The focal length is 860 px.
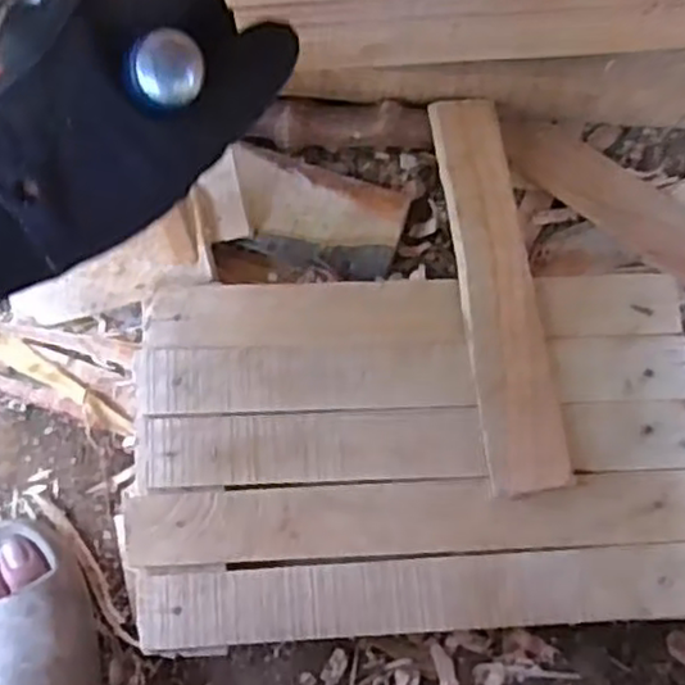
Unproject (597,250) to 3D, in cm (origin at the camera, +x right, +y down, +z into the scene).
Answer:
(21.8, -7.9, 74.9)

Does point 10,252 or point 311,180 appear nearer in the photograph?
point 10,252

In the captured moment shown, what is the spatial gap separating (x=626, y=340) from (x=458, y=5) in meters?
0.289

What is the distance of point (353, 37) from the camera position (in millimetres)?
658

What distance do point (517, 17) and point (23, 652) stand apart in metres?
0.591

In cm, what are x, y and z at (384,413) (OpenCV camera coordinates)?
(3.2, 5.5, 65.9)

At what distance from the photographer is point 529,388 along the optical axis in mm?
662

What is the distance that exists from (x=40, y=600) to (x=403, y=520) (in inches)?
10.78

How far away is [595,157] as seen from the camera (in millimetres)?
762

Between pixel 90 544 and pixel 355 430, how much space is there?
0.234m

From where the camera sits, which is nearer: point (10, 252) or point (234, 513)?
point (10, 252)

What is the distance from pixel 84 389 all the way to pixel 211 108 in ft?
1.474

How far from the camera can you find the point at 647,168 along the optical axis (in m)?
0.770

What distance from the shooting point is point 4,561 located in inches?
25.44

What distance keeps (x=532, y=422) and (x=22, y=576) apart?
40.7 cm

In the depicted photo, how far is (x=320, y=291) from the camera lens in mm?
687

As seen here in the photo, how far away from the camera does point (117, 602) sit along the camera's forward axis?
2.190 ft

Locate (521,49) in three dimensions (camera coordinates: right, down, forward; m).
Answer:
(0.142, -0.232, 0.692)

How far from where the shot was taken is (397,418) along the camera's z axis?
2.160 ft

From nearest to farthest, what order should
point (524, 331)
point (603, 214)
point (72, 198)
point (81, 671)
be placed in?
point (72, 198), point (81, 671), point (524, 331), point (603, 214)

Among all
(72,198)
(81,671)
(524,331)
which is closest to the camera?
(72,198)

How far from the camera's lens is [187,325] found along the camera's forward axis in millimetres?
679
